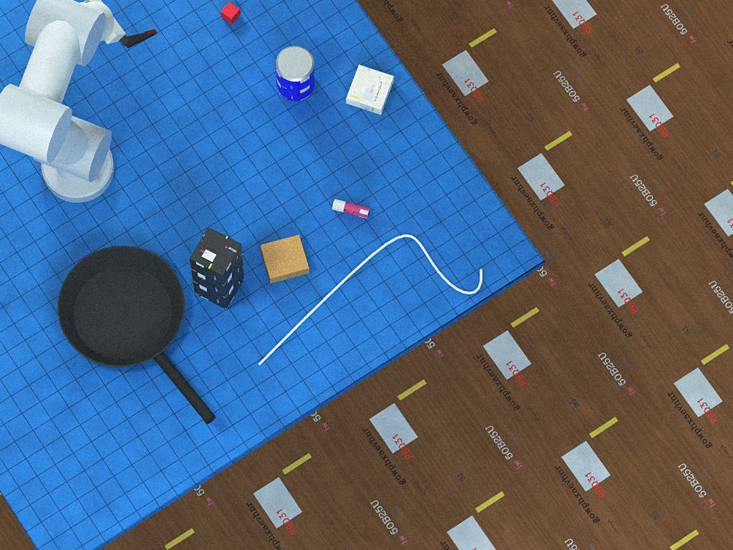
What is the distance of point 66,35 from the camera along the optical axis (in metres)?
4.84

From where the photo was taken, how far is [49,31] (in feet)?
15.89

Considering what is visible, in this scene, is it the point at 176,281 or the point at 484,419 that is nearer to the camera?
the point at 176,281

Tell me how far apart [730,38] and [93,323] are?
6.220 feet

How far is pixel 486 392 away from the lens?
5.97m

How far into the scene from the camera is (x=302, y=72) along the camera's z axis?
514.3 cm

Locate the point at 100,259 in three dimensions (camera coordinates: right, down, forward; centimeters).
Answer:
(-50.5, -2.9, 510.6)

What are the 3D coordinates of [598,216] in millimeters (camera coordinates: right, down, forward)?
(526, -132, 6101)

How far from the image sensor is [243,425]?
5.04 m

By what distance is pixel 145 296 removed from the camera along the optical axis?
16.763 feet

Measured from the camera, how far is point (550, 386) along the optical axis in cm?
597.4

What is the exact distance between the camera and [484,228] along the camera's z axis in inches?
203.45

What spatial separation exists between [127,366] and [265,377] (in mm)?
261

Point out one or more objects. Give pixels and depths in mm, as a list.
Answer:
- box [217,268]: 4912 mm
- pan [126,312]: 5099 mm

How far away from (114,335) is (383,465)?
102.1 centimetres

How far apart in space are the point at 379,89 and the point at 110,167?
0.54 m

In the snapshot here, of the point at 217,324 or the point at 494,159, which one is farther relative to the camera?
the point at 494,159
